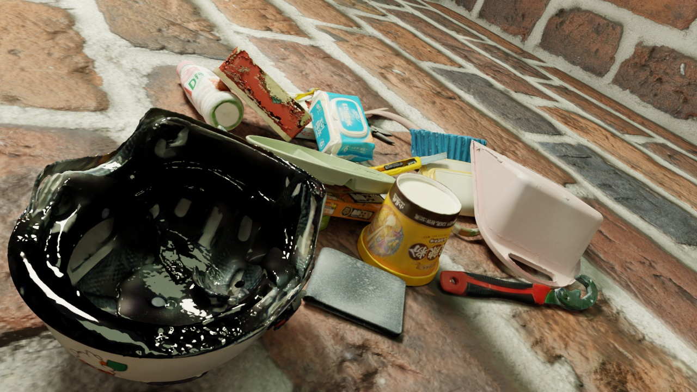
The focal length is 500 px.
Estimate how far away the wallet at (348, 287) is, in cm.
60.5
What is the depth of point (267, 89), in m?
0.803
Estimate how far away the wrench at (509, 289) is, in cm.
71.8
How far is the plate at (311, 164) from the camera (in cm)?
73.0
